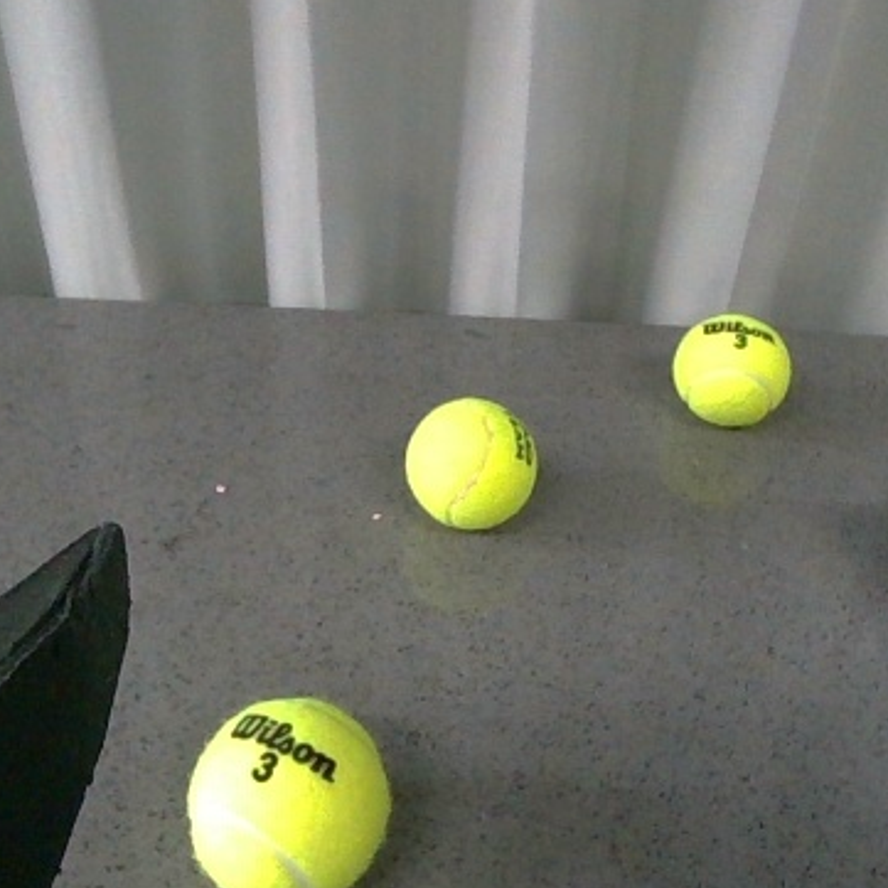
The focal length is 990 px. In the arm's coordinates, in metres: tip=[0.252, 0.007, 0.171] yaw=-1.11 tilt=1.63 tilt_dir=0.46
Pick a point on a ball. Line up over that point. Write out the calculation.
Ball: pixel (289, 795)
Spot straight below the gripper: below the picture
Offset right in the picture ≈ -0.048 m
Offset up in the picture ≈ 0.137 m
Picture right, in the arm's axes = (cos(yaw), sin(yaw)) = (cos(-1.11), sin(-1.11)) = (0.445, -0.896)
Picture up, in the arm's axes = (-sin(yaw), cos(yaw)) = (0.896, 0.445)
Move = offset right × picture right + offset up × picture up = -0.048 × (0.445, -0.896) + 0.137 × (0.896, 0.445) = (0.101, 0.104) m
Target = tip + move = (0.252, 0.007) + (0.101, 0.104) = (0.353, 0.111) m
Length of the move = √(0.101² + 0.104²) = 0.145 m
Already lined up (within 0.02 m)? 0.145 ≥ 0.02, so no
